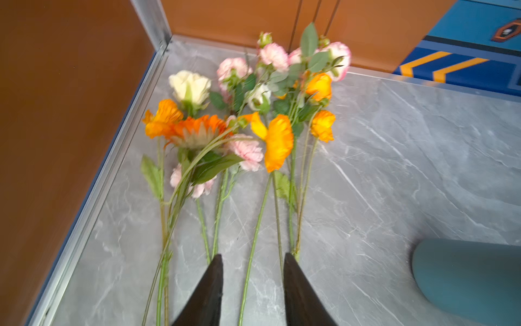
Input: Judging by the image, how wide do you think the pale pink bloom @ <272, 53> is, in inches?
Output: 1.5 in
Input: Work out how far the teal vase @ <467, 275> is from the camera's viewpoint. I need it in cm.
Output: 22.7 cm
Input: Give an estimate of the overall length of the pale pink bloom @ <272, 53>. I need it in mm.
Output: 60 mm
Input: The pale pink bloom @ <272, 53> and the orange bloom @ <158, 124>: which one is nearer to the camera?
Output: The orange bloom
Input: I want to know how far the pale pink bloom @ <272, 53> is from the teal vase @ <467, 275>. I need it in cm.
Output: 42.3 cm
